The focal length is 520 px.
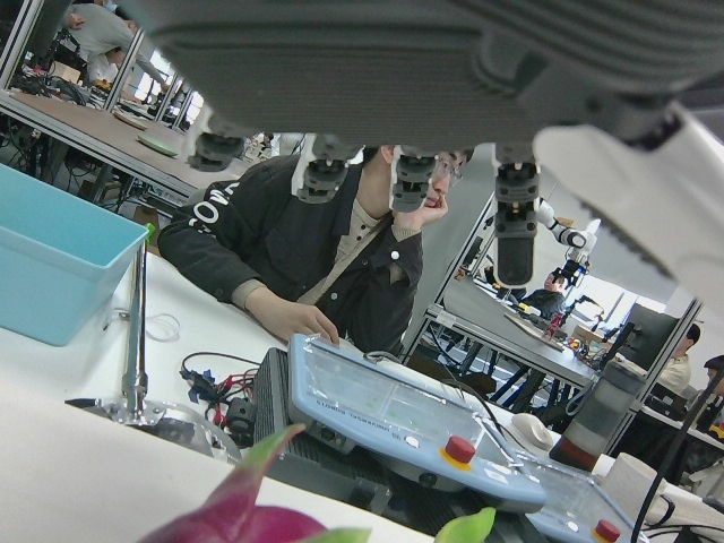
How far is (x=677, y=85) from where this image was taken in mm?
65

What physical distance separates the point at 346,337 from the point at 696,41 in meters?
0.969

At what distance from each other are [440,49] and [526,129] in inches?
0.90

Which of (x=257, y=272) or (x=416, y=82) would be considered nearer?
(x=416, y=82)

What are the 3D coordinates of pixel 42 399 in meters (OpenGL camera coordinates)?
(-0.185, -0.075, -0.300)

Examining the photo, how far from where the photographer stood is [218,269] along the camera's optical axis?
2.922 ft

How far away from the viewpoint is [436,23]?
0.227 feet

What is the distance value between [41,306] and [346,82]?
0.512 meters

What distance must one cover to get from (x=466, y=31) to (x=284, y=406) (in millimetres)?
450

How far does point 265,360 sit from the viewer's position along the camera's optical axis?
0.587m

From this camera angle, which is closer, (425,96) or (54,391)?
(425,96)

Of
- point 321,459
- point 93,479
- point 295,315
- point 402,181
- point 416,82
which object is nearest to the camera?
point 416,82

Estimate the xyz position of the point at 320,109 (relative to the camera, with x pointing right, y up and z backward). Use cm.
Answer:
(-0.7, 2.6, -8.5)

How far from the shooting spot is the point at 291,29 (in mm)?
72

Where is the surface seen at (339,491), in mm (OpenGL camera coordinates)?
(-19, -181, -425)

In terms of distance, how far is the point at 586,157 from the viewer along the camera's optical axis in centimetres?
7.5

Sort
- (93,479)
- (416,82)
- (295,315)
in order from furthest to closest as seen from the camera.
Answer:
(295,315)
(93,479)
(416,82)

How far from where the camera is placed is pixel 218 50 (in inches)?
2.97

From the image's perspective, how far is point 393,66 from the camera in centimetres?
7.5

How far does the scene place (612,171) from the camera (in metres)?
0.074

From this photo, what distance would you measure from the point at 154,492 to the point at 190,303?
0.564m

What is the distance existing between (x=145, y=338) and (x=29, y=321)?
145 mm

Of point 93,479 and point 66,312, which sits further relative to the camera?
point 66,312
